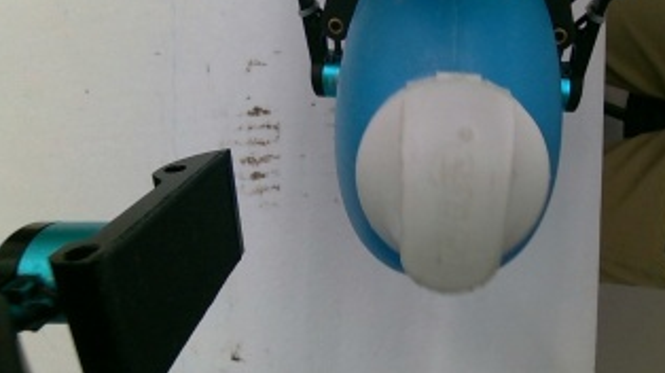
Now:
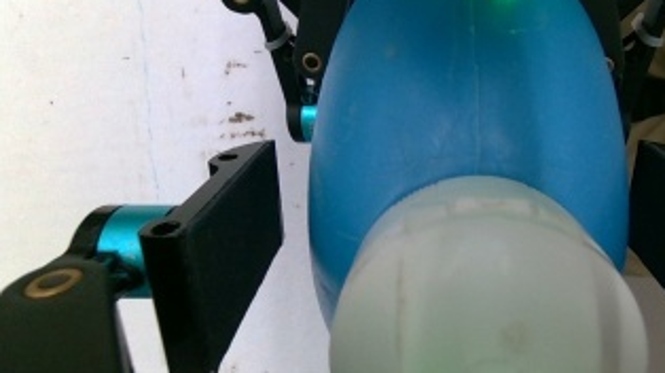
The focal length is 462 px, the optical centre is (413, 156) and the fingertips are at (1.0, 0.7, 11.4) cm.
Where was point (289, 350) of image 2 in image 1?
[290, 331]
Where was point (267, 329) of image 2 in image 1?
[271, 310]
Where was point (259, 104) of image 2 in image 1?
[275, 100]
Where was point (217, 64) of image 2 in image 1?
[239, 62]
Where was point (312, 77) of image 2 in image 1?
[335, 38]
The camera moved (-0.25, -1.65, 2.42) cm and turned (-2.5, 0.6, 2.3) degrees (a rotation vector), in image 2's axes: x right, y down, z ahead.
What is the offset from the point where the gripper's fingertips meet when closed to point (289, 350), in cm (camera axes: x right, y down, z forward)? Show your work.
In image 1: (290, 331)
Lens distortion: small
With the camera's turn undone = (290, 331) rotated by (2.5, -0.6, -2.3) degrees = (293, 314)
Disparity in y = 314 - 350 = -36 px
Pixels from centre = 314 - 156 = 158 px
Depth = (focal length * move down - pixels from centre * move ahead) / disparity = (462 * (-1.65) - 158 * 2.42) / (-36) = (-762.3 - 382.36) / (-36) = -1144.66 / (-36) = 31.8 cm
Right of the camera = (x - centre x) * depth / focal length = (289 - 413) * 31.8 / 462 = -8.5 cm
Down from the camera = (y - centre y) * depth / focal length = (350 - 156) * 31.8 / 462 = 13.4 cm
Offset = (right, down, depth) - fingertips = (-8.5, 13.4, 31.8) - (1.0, 0.7, 11.4) = (-9.5, 12.7, 20.4) cm
Is that point where the fingertips would close? no
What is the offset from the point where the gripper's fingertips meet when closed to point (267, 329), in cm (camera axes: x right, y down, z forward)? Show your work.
In image 1: (271, 310)
Lens distortion: small
With the camera's turn undone = (271, 310) rotated by (2.5, -0.6, -2.3) degrees = (274, 294)
Disparity in y = 294 - 329 = -35 px
Pixels from centre = 294 - 156 = 138 px
Depth = (focal length * move down - pixels from centre * move ahead) / disparity = (462 * (-1.65) - 138 * 2.42) / (-35) = (-762.3 - 333.96) / (-35) = -1096.26 / (-35) = 31.3 cm
Right of the camera = (x - centre x) * depth / focal length = (267 - 413) * 31.3 / 462 = -9.9 cm
Down from the camera = (y - centre y) * depth / focal length = (329 - 156) * 31.3 / 462 = 11.7 cm
Offset = (right, down, depth) - fingertips = (-9.9, 11.7, 31.3) - (1.0, 0.7, 11.4) = (-10.9, 11.0, 19.9) cm
Is that point where the fingertips would close? no
